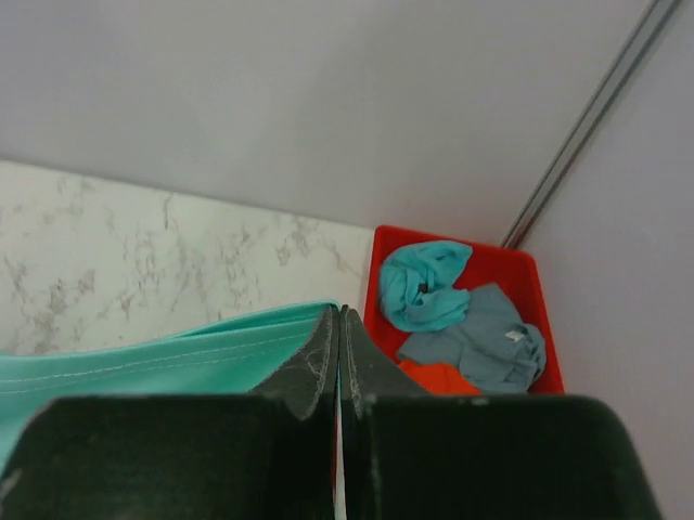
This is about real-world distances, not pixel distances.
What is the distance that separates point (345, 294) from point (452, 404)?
0.713 metres

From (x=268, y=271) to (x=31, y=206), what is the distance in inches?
17.95

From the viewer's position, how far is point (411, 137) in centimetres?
70.0

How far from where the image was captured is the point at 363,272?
782mm

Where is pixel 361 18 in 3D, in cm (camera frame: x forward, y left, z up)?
(57.7, -2.3, 33.2)

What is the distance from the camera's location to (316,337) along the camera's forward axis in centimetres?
11.5

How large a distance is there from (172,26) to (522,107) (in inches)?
21.02

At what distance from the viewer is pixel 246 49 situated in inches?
24.67

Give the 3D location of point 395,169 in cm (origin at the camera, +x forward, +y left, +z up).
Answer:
(75.1, -8.9, 16.2)

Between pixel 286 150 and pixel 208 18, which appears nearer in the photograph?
pixel 208 18

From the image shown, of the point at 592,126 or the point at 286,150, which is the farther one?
the point at 286,150

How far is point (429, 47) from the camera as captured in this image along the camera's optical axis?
59.3 cm

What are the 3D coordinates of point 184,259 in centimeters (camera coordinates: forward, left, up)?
(74.4, 28.2, 0.3)

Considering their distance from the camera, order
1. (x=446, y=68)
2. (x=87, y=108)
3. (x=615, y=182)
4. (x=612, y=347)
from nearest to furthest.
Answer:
(x=612, y=347) → (x=615, y=182) → (x=446, y=68) → (x=87, y=108)

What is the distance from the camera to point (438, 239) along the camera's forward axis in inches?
29.94

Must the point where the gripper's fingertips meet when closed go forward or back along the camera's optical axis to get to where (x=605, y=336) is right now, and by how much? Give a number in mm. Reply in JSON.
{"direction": "forward", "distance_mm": 381}

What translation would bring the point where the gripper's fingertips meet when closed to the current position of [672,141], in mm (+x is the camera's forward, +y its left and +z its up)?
(333, -379, 158)

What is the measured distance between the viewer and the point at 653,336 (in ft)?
1.496

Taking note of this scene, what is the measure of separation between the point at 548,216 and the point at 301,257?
441 mm

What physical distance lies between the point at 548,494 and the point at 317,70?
683 millimetres

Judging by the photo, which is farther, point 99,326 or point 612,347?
point 99,326

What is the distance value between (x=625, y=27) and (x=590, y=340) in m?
0.413

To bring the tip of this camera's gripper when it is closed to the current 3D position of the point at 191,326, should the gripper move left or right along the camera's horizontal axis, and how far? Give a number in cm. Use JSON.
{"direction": "left", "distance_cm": 23.7}

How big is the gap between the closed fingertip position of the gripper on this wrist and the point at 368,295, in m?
0.505

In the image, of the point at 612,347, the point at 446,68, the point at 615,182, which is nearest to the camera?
the point at 612,347

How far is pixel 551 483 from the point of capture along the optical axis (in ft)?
0.096

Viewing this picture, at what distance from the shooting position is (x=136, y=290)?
2.257 feet
